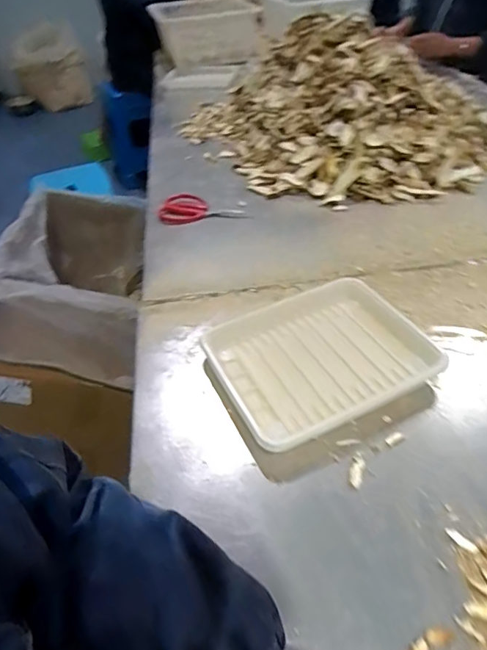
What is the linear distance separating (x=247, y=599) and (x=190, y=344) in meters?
0.366

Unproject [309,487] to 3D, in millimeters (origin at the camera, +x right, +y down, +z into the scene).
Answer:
(69, 169, 473)

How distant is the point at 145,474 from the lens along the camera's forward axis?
1.600 ft

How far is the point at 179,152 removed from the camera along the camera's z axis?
42.70 inches

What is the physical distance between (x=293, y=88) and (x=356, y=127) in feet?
0.719

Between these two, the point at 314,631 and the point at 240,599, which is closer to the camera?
the point at 240,599

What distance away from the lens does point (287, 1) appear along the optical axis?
71.63 inches

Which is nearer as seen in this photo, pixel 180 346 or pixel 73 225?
pixel 180 346

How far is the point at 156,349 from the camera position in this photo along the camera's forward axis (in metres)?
0.629

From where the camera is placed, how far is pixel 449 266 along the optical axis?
0.730m

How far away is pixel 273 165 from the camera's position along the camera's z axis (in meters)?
0.951

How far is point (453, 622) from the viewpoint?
1.254ft

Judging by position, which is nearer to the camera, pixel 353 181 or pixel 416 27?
pixel 353 181

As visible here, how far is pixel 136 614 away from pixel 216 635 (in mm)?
59

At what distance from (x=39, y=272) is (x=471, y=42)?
1602mm

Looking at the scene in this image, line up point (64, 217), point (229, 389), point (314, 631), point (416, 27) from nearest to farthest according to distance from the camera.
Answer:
point (314, 631) < point (229, 389) < point (64, 217) < point (416, 27)

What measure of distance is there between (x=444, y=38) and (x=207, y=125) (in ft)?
3.208

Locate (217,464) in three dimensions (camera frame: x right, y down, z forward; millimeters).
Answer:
(-29, 153, 494)

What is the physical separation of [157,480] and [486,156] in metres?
0.947

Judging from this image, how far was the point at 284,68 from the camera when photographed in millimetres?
1172

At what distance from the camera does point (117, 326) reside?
88.7cm

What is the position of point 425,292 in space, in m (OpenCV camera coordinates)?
(0.279, -0.051, 0.693)

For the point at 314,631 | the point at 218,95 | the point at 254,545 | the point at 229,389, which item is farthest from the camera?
the point at 218,95
